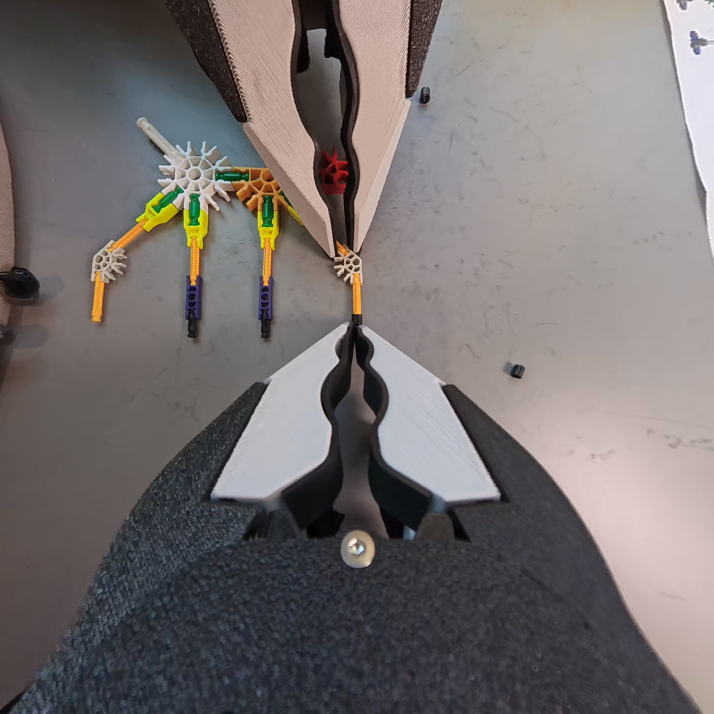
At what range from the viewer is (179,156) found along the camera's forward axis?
16.0 cm

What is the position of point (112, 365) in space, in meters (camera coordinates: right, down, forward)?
(-0.122, 0.004, 0.150)

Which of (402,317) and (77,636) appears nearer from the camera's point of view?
(77,636)

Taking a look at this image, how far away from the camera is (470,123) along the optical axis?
171mm

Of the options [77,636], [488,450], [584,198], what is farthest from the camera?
[584,198]

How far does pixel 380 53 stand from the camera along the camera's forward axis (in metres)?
0.10

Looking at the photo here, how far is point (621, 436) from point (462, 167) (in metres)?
0.16

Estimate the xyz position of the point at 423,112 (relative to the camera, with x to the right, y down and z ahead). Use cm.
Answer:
(3.8, -13.9, 17.1)

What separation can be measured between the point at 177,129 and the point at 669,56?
0.29 meters

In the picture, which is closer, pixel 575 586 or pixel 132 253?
pixel 575 586

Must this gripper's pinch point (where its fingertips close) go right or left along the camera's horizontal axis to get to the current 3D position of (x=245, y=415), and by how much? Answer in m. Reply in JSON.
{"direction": "left", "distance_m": 0.031}

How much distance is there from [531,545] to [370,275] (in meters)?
0.13

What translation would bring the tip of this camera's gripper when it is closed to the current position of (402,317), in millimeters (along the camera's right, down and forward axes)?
(24, -6, 4)

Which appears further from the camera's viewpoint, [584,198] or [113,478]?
[584,198]

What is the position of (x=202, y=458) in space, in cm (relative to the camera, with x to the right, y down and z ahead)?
(-3.7, 2.4, 7.2)

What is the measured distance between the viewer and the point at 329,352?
0.11 m

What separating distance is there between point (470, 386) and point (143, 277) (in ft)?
0.58

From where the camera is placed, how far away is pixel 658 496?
0.15m

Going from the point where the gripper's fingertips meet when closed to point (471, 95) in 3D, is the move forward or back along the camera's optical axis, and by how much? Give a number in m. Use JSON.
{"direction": "forward", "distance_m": 0.020}

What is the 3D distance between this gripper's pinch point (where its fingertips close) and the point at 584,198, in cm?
14.6

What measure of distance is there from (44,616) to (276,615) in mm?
176

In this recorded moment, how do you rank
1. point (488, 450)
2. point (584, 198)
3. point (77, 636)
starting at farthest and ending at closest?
point (584, 198), point (488, 450), point (77, 636)

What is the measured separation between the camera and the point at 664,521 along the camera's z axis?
146 millimetres

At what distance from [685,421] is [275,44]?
0.24 meters

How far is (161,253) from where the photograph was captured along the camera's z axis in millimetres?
157

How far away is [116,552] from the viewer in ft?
0.18

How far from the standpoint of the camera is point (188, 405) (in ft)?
0.49
